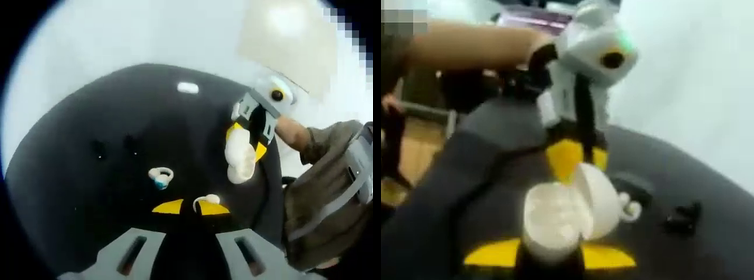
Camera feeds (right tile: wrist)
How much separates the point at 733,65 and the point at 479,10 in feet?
8.653

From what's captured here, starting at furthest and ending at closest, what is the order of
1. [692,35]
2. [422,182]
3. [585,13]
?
1. [692,35]
2. [585,13]
3. [422,182]

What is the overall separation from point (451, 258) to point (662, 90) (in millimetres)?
1027

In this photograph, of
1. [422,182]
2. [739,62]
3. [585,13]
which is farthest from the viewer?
[739,62]

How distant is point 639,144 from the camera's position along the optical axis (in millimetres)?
604

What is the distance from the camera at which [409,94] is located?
218.4cm

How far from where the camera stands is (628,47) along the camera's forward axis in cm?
20.9

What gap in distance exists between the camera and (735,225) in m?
0.237

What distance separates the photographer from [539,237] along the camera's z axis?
0.097 metres

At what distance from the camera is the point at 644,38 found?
1130mm

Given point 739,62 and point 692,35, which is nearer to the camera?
point 739,62

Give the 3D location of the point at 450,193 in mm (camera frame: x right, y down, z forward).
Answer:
(-89, 41, 154)

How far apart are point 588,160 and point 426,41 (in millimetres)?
267

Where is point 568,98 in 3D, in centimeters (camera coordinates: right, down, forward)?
(0.2, -4.2, 22.5)

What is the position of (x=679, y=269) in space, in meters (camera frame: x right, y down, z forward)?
(0.088, 0.098, 0.139)

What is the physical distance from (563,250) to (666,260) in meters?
0.105

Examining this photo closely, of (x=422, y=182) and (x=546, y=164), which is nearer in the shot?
(x=422, y=182)

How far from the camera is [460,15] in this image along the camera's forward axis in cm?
221.3

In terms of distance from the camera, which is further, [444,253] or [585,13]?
[585,13]

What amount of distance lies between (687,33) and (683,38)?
0.086ft

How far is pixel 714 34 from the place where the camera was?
25.57 inches

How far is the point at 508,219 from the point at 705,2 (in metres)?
1.022

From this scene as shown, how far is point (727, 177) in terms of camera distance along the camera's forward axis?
1.834 feet
